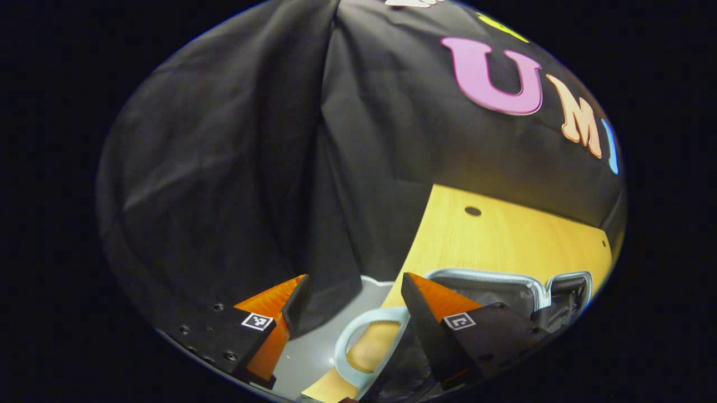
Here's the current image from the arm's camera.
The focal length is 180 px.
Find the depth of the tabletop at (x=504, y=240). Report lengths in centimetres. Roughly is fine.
Around 32 cm.
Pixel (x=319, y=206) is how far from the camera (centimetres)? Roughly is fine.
63 cm from the camera.
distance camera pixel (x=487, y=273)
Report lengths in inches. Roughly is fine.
It's roughly 8 in from the lens.
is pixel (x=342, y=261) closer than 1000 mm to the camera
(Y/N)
Y
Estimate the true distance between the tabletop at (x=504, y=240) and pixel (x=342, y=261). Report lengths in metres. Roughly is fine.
It's about 0.67 m.
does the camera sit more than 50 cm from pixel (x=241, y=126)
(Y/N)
N
